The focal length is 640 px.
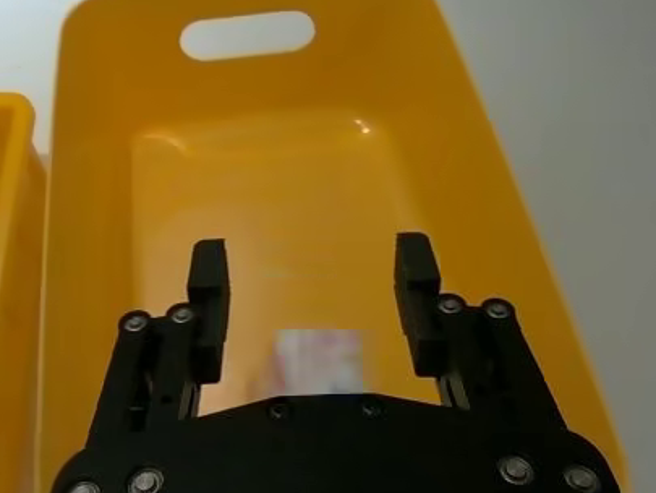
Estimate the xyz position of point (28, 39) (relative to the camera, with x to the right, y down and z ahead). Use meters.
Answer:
(-0.231, -0.159, 0.465)

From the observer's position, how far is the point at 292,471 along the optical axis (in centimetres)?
11.4

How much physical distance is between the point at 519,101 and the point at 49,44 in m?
0.357

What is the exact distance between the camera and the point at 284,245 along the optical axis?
15.48 inches

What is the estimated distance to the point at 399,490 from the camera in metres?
0.111

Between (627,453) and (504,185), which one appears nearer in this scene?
(504,185)

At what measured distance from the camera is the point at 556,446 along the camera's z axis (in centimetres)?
12.0

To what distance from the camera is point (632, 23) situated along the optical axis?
1.716 ft

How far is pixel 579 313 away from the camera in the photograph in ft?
1.274

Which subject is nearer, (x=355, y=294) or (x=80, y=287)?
(x=80, y=287)

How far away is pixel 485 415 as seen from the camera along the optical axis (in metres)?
0.125

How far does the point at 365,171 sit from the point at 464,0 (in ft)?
0.655

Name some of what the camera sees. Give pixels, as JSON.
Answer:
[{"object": "pale whitish product", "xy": [319, 357]}]

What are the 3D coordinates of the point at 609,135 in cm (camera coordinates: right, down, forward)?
(20.1, -8.0, 46.1)

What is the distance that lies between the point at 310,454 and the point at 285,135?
13.29 inches

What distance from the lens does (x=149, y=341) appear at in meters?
0.152

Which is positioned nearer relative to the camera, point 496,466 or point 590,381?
point 496,466

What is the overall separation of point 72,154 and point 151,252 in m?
0.087
